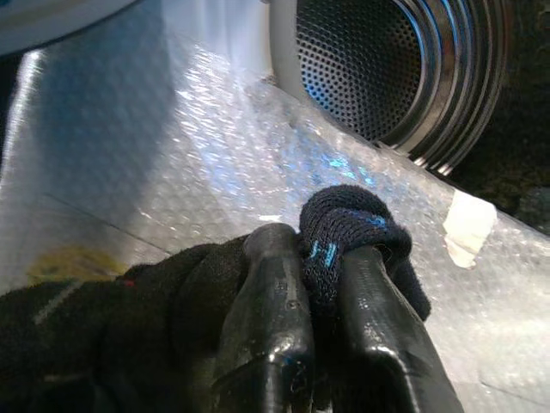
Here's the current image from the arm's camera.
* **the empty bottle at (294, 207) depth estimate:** Not in the image
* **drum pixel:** (378, 69)
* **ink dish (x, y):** Ink dish not visible
